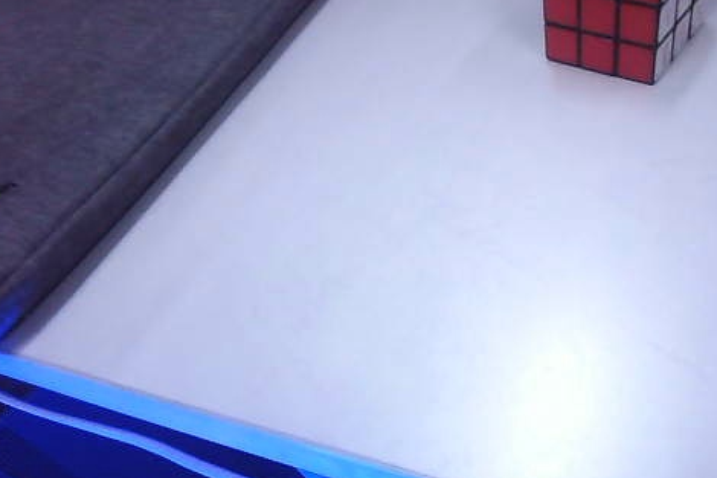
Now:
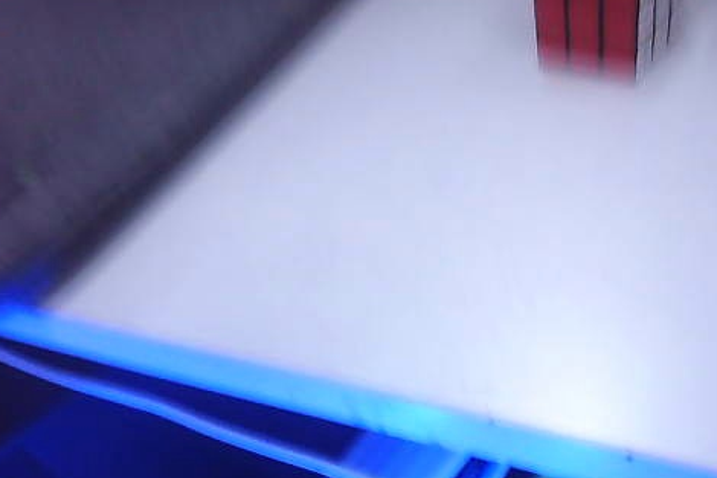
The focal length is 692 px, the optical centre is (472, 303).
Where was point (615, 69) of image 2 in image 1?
[631, 69]
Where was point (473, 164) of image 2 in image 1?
[477, 181]
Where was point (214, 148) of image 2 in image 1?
[194, 152]
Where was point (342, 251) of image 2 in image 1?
[335, 285]
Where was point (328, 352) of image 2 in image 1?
[321, 410]
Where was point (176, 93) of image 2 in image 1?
[150, 90]
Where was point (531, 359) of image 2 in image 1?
[542, 428]
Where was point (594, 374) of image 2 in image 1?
[610, 450]
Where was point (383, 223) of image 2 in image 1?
[379, 252]
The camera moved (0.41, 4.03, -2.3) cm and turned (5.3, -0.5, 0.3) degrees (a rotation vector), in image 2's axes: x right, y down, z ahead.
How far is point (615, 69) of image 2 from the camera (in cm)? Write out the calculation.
Match in image 1: (631, 69)
Lens distortion: small
Without the rotation = (631, 69) rotated by (-5.3, 0.5, -0.3) degrees = (632, 137)
Parallax in y = 137 − 69 = 68 px
Pixels from centre = 137 − 303 = -166 px
Depth = (focal length × move down − pixels from centre × move ahead) ÷ parallax = (692 × 4.03 − (-166) × (-2.3)) ÷ 68 = (2788.76 − 381.8) ÷ 68 = 2406.96 ÷ 68 = 35.4 cm
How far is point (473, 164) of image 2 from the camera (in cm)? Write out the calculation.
Match in image 1: (477, 181)
Lens distortion: small
Without the rotation = (477, 181) rotated by (-5.3, 0.5, -0.3) degrees = (482, 246)
Parallax in y = 246 − 164 = 82 px
Pixels from centre = 246 − 303 = -57 px
Depth = (focal length × move down − pixels from centre × move ahead) ÷ parallax = (692 × 4.03 − (-57) × (-2.3)) ÷ 82 = (2788.76 − 131.1) ÷ 82 = 2657.66 ÷ 82 = 32.4 cm
